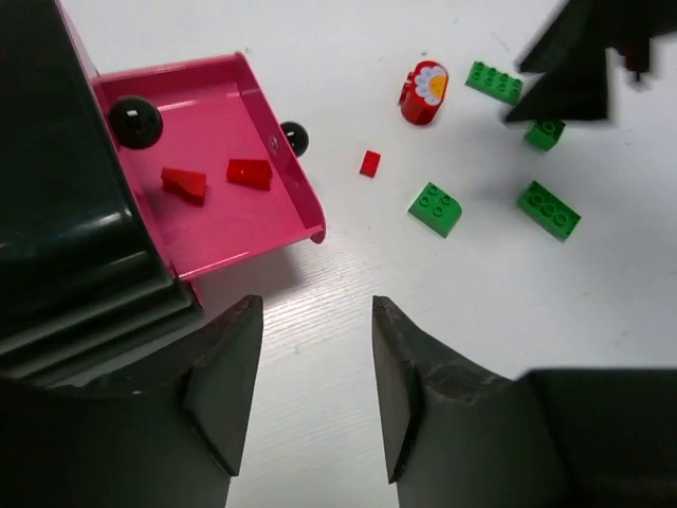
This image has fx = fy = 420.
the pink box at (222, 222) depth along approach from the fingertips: 0.142 meters
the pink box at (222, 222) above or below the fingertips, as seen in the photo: Above
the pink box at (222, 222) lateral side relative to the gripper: Left
